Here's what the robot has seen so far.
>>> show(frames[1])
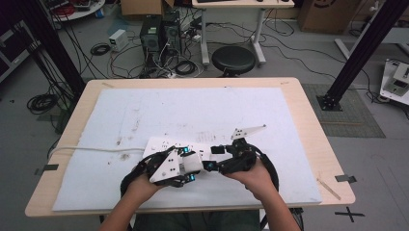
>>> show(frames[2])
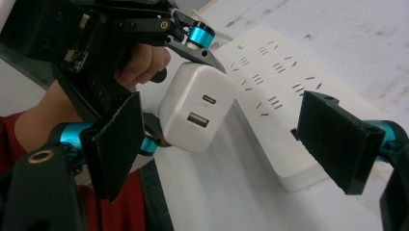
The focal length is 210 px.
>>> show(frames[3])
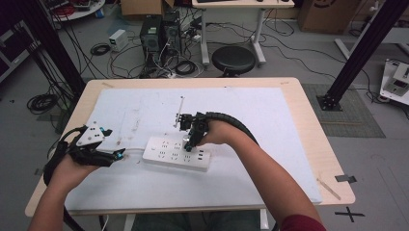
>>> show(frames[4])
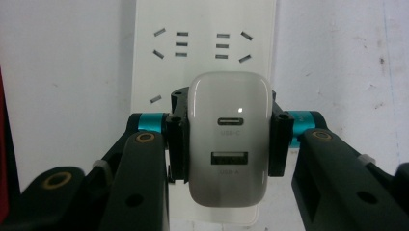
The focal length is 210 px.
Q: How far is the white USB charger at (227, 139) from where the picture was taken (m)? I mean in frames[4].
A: around 0.092 m
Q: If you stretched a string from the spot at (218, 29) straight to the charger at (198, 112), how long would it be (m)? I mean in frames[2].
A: around 0.338 m
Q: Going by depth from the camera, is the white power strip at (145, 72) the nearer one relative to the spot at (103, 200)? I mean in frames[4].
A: no
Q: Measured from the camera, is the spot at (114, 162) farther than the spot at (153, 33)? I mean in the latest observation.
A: no
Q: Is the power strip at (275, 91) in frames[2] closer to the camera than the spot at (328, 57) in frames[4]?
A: no
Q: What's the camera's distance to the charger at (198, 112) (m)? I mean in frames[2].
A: around 0.119 m
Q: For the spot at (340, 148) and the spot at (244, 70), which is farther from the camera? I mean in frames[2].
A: the spot at (244, 70)
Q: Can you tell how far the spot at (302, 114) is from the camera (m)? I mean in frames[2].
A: around 0.111 m
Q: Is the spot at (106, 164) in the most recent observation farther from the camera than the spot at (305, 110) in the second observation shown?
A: no
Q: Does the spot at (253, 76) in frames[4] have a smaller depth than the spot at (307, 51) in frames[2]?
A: yes
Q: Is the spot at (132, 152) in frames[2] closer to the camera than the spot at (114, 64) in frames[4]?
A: yes
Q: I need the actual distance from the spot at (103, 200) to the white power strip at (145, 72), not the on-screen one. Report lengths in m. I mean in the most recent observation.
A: around 0.088 m
